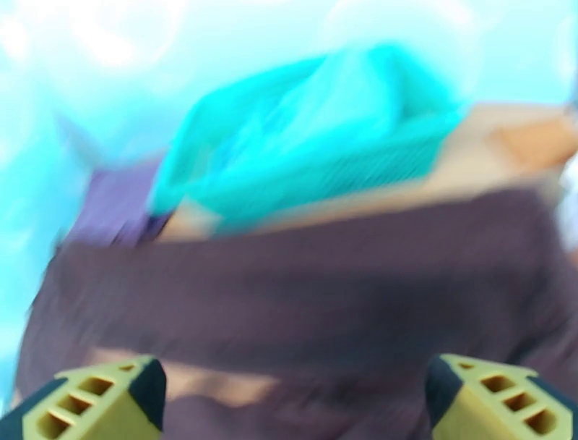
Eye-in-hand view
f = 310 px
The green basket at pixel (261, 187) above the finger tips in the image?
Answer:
yes
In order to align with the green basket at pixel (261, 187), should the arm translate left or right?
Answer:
left
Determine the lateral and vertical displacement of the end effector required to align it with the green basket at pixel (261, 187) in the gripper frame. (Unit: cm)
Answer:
4 cm left; 2 cm down
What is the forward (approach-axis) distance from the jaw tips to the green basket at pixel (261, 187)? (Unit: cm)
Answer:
24 cm
